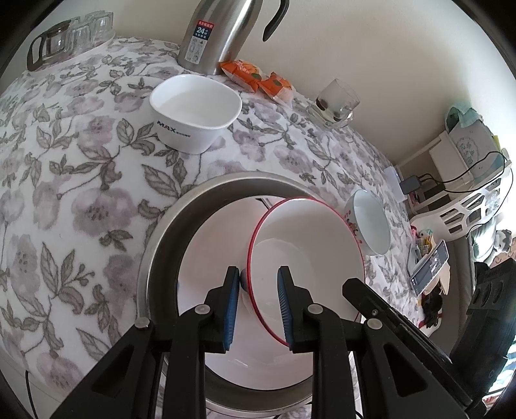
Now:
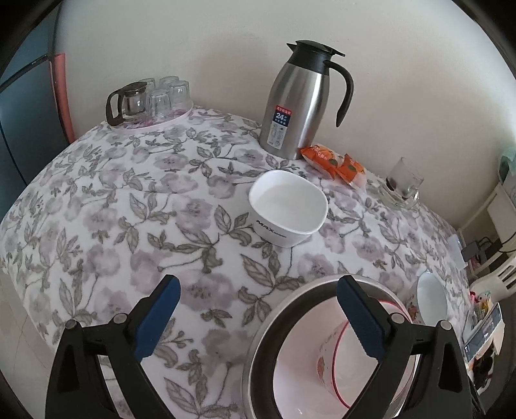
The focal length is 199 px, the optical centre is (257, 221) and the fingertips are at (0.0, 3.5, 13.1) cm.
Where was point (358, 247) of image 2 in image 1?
[280, 157]
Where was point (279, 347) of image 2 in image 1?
[182, 255]
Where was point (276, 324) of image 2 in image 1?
[177, 229]
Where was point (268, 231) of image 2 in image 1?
[171, 133]
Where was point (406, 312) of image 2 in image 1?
[344, 223]
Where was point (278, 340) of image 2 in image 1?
[182, 248]
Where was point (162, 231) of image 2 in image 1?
[63, 155]
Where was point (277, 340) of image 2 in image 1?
[181, 249]
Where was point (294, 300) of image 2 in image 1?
[197, 199]
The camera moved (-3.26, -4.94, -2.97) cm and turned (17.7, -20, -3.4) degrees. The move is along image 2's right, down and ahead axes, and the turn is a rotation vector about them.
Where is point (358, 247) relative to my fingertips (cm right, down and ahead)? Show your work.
In image 1: (280, 157)
Lens distortion: too large to triangulate
Depth ~ 31.9 cm
Right of the camera ~ 18.0 cm
Down from the camera ~ 4.6 cm
Offset = (right, down, depth) - fingertips = (18.0, 4.6, 31.9) - (0.0, 3.5, 13.1) = (18.0, 1.1, 18.8) cm
Between the fingers? no
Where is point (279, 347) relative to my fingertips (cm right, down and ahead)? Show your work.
In image 1: (182, 255)
Lens distortion: too large to triangulate
Depth ~ 15.8 cm
Right of the camera ~ 2.1 cm
Down from the camera ~ 11.7 cm
Offset = (right, down, depth) - fingertips = (2.1, 11.7, 15.8) - (0.0, 3.5, 13.1) = (2.1, 8.2, 2.7) cm
Between the fingers? no
